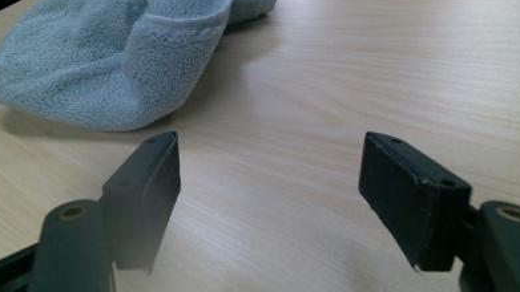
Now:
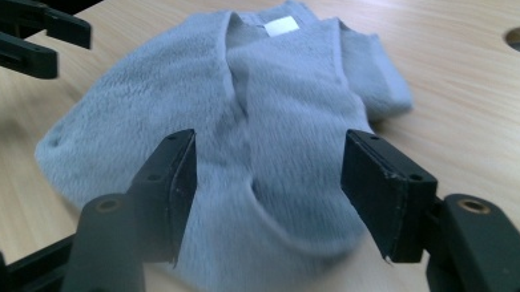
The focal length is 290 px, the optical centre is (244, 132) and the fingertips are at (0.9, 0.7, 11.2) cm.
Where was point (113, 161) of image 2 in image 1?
[44, 64]
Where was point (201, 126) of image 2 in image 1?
[114, 16]
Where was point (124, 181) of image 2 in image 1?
[59, 79]
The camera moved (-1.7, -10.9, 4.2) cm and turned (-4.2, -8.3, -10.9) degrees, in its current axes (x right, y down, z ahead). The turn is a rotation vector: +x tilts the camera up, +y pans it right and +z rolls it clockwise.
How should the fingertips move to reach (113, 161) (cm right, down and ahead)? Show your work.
In image 1: (44, 64)
Lens distortion: small
With the camera's turn undone = (44, 64) rotated by (4.2, 8.3, 10.9) degrees = (114, 17)
Shift in y = 17 - 161 = -144 px
Pixels from centre = 17 - 132 = -115 px
Depth = (focal length * move down - pixels from centre * move ahead) / shift = (290 * (-10.9) - (-115) * 4.2) / (-144) = (-3161 - (-483)) / (-144) = -2678 / (-144) = 18.6 cm
Right of the camera = (x - centre x) * depth / focal length = (113 - 244) * 18.6 / 290 = -8.4 cm
Down from the camera = (y - centre y) * depth / focal length = (161 - 132) * 18.6 / 290 = 1.9 cm
Offset = (right, down, depth) - fingertips = (-8.4, 1.9, 18.6) - (0.9, 0.7, 11.2) = (-9.3, 1.2, 7.4) cm
Would the fingertips close on that exact spot? no
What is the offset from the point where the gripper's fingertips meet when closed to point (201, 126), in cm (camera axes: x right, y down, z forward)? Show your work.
In image 1: (114, 16)
Lens distortion: small
With the camera's turn undone = (114, 16) rotated by (4.2, 8.3, 10.9) degrees = (183, -22)
Shift in y = -22 - 126 = -148 px
Pixels from centre = -22 - 132 = -154 px
Depth = (focal length * move down - pixels from centre * move ahead) / shift = (290 * (-10.9) - (-154) * 4.2) / (-148) = (-3161 - (-646.8)) / (-148) = -2514.2 / (-148) = 17.0 cm
Right of the camera = (x - centre x) * depth / focal length = (201 - 244) * 17.0 / 290 = -2.5 cm
Down from the camera = (y - centre y) * depth / focal length = (126 - 132) * 17.0 / 290 = -0.4 cm
Offset = (right, down, depth) - fingertips = (-2.5, -0.4, 17.0) - (0.9, 0.7, 11.2) = (-3.4, -1.1, 5.8) cm
Would the fingertips close on that exact spot? no
